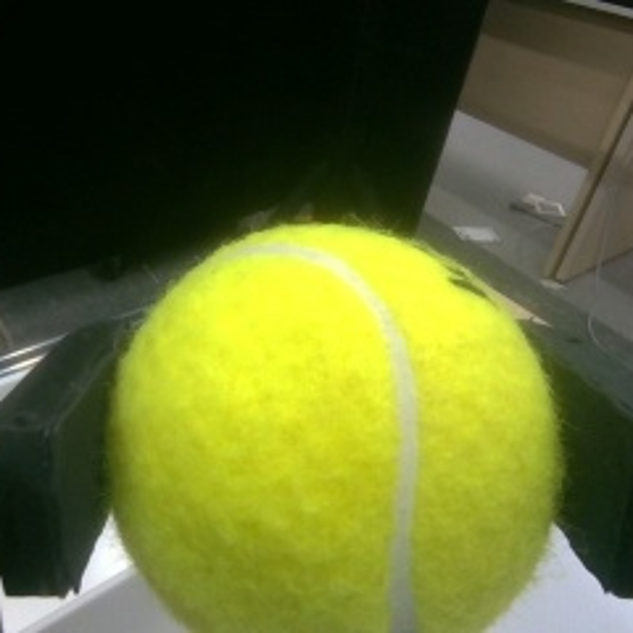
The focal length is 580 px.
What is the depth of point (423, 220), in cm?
194.3
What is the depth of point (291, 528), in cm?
6.7
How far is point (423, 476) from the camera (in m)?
0.068
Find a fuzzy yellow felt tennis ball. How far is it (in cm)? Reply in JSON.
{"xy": [336, 452], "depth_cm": 6.7}
